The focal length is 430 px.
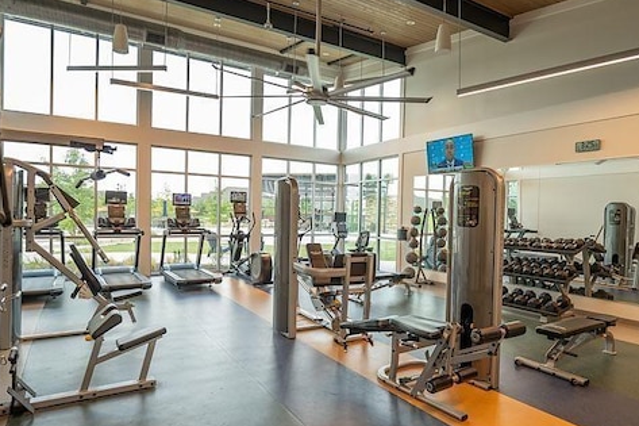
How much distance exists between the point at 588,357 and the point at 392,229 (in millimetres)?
6531

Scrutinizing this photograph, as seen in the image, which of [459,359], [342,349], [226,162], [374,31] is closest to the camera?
[459,359]

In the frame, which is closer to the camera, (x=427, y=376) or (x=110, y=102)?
(x=427, y=376)

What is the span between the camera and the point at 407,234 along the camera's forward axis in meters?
9.23

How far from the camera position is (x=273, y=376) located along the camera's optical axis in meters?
3.88

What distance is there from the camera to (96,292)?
407cm

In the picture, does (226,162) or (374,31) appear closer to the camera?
(374,31)

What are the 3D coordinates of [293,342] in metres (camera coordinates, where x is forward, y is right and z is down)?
(4.92, -0.29, 1.50)

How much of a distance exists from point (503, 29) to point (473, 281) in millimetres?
5800

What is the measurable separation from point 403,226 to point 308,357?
20.4 ft

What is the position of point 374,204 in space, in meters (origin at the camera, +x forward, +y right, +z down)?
(11.61, 1.51, -0.21)

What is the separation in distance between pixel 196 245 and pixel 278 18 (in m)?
5.99

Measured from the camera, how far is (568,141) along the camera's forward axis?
6914mm

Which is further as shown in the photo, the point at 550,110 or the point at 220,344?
the point at 550,110

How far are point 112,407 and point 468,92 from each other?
596 centimetres

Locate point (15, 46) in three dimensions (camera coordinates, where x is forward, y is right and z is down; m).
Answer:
(8.83, -6.12, -3.34)

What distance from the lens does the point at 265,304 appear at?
6906mm

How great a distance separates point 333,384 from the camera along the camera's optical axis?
12.3 feet

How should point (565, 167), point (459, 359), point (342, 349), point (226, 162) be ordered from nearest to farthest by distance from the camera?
point (459, 359) < point (342, 349) < point (565, 167) < point (226, 162)

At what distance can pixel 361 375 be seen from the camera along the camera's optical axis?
401 cm

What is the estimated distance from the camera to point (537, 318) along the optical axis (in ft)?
20.5

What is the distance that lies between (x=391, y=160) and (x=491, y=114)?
10.1 feet

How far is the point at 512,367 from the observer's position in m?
4.29
